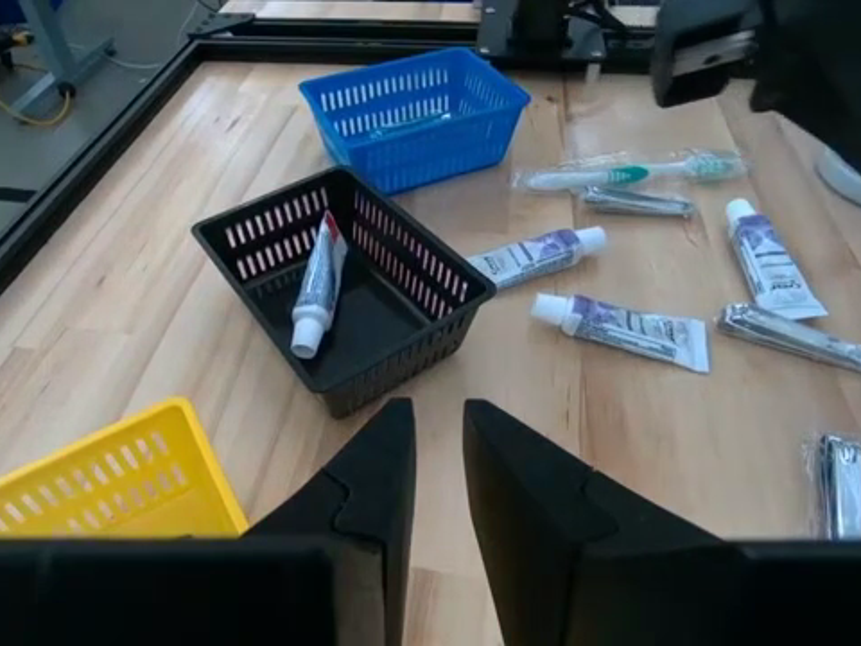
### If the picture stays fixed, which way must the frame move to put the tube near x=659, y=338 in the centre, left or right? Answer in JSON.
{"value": "right"}

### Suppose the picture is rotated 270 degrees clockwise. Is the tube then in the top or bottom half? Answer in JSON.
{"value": "top"}

